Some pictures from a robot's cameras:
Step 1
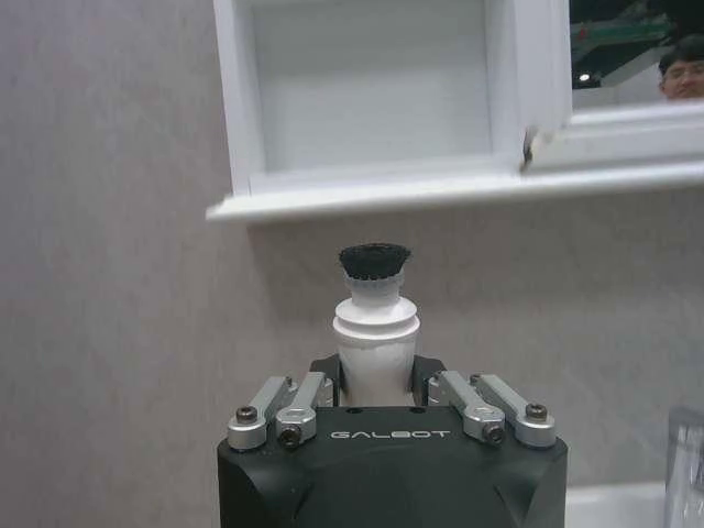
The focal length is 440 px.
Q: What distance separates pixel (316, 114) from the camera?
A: ~19.7 inches.
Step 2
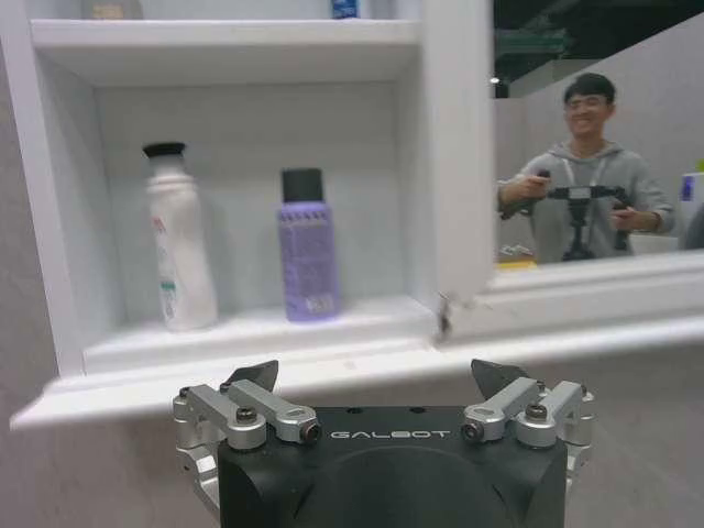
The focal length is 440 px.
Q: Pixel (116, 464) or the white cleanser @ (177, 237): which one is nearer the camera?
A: The white cleanser @ (177, 237).
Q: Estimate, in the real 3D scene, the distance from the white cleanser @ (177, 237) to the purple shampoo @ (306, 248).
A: ~3.7 inches.
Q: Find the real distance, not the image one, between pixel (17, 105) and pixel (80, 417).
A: ~8.0 inches.
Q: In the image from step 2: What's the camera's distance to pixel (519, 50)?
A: ~13.3 inches.
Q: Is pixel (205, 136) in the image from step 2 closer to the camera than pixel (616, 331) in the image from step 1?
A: Yep.
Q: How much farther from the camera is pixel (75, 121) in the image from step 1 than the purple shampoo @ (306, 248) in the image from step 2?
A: 7.5 inches.
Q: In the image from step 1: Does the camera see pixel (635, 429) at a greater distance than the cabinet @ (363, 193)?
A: Yep.
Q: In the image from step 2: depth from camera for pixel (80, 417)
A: ~11.1 inches.
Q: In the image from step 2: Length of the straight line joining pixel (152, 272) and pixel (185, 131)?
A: ~4.9 inches.
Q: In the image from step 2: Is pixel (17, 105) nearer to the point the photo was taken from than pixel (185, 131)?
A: Yep.
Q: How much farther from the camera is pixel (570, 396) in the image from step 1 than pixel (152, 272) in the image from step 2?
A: 6.4 inches.
